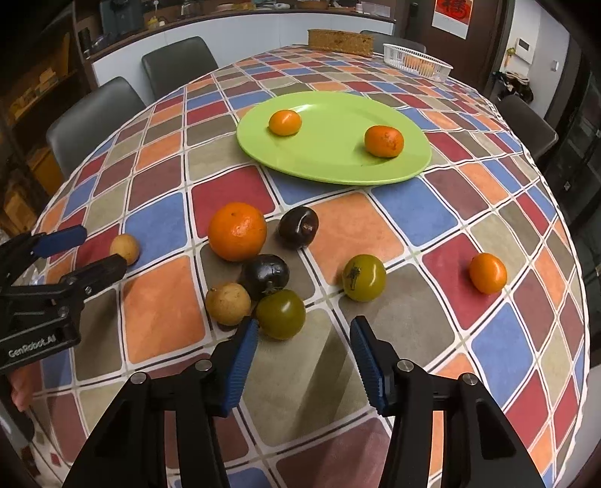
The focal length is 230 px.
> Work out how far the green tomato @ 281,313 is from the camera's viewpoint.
approx. 118 mm
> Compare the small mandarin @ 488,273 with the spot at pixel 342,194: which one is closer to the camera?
the small mandarin @ 488,273
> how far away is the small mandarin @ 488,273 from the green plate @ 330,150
approx. 186 mm
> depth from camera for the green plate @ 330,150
approx. 220 mm
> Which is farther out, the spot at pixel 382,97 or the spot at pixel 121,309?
the spot at pixel 382,97
